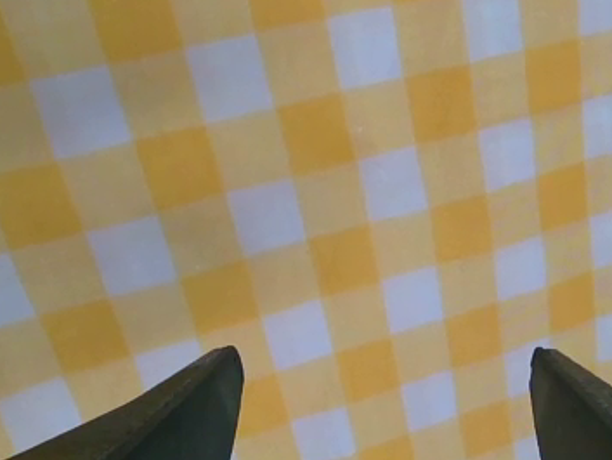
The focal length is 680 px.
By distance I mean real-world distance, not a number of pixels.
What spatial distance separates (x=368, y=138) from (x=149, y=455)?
17.9 cm

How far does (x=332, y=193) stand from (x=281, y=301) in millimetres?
47

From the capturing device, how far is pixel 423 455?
305 millimetres

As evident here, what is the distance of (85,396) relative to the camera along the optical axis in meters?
0.263

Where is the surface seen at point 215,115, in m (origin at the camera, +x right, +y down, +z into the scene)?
(-0.030, -0.039, 0.245)

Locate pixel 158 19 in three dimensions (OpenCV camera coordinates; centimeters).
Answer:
(-4.7, -6.7, 23.3)

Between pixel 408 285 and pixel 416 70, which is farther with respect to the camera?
pixel 408 285

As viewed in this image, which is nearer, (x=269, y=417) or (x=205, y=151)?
(x=205, y=151)

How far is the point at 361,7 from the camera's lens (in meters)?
0.244

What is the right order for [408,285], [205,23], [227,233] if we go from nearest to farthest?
1. [205,23]
2. [227,233]
3. [408,285]

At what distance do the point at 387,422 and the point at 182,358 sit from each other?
0.095 meters

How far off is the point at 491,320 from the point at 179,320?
0.133m

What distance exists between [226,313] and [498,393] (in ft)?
0.437

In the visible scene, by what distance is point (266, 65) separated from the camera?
0.243 metres

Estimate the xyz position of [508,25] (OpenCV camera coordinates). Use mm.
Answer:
(77, -77, 257)

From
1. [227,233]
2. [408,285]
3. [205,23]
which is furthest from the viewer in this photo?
[408,285]

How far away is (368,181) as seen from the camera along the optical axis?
262mm

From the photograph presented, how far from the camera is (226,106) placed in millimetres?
245

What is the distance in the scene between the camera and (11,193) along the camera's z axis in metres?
0.238

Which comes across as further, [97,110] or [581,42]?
[581,42]

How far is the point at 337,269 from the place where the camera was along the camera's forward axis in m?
0.270

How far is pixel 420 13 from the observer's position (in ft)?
0.816

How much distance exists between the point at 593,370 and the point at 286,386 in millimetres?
152
